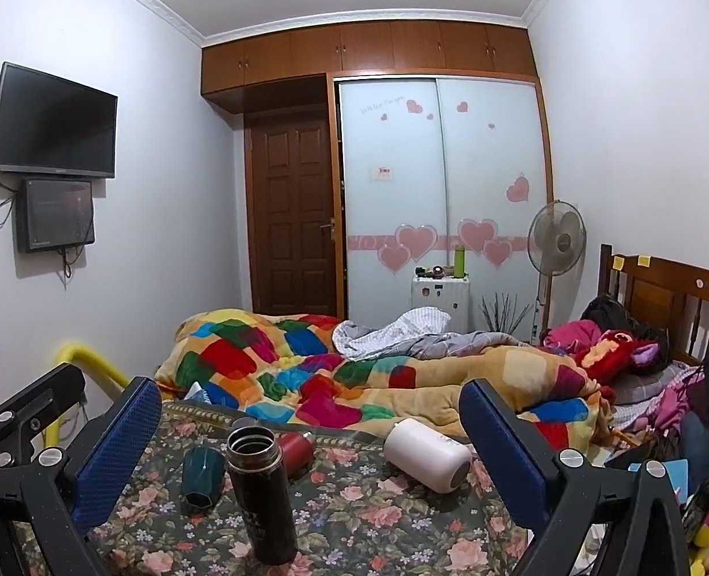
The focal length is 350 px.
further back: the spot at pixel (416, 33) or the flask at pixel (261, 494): spot at pixel (416, 33)
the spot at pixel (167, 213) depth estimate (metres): 1.97
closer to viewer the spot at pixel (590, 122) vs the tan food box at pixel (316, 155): no tan food box in this image
